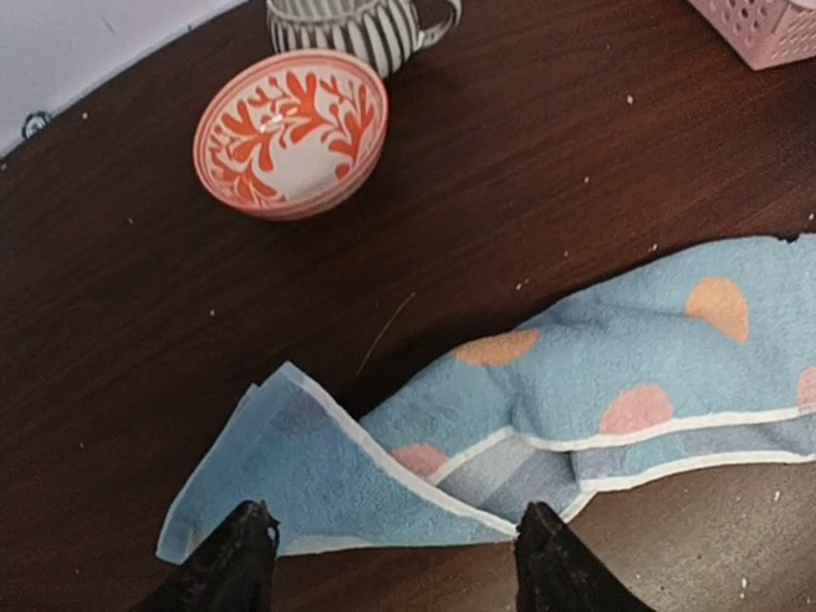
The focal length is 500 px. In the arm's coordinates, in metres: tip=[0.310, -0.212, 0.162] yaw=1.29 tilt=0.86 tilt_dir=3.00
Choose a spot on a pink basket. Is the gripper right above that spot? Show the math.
Pink basket: at (772, 27)
Where the gripper would land: (432, 508)
Offset right in the image ~ 0.258 m
Offset up in the image ~ 0.274 m
Image right, in the arm's axes = (cos(yaw), sin(yaw)) = (cos(1.29), sin(1.29)) = (0.277, 0.961)
Image up, in the arm's axes = (-sin(yaw), cos(yaw)) = (-0.961, 0.277)
Move = offset right * image right + offset up * image up = 0.258 * (0.277, 0.961) + 0.274 * (-0.961, 0.277) = (-0.192, 0.324) m
New position = tip + move = (0.310, -0.212) + (-0.192, 0.324) = (0.118, 0.112) m
Distance to move = sqrt((-0.192)**2 + 0.324**2) = 0.377 m
Lined up (within 0.02 m)? 0.377 >= 0.02, so no
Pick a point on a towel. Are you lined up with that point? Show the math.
Towel: at (695, 361)
Where the gripper would land: (432, 508)
Offset right in the image ~ 0.129 m
Offset up in the image ~ 0.058 m
Image right, in the arm's axes = (cos(yaw), sin(yaw)) = (cos(1.29), sin(1.29)) = (0.277, 0.961)
Image up, in the arm's axes = (-sin(yaw), cos(yaw)) = (-0.961, 0.277)
Move = offset right * image right + offset up * image up = 0.129 * (0.277, 0.961) + 0.058 * (-0.961, 0.277) = (-0.020, 0.140) m
New position = tip + move = (0.310, -0.212) + (-0.020, 0.140) = (0.290, -0.072) m
Distance to move = sqrt((-0.020)**2 + 0.140**2) = 0.141 m
Lined up (within 0.02 m)? 0.141 >= 0.02, so no
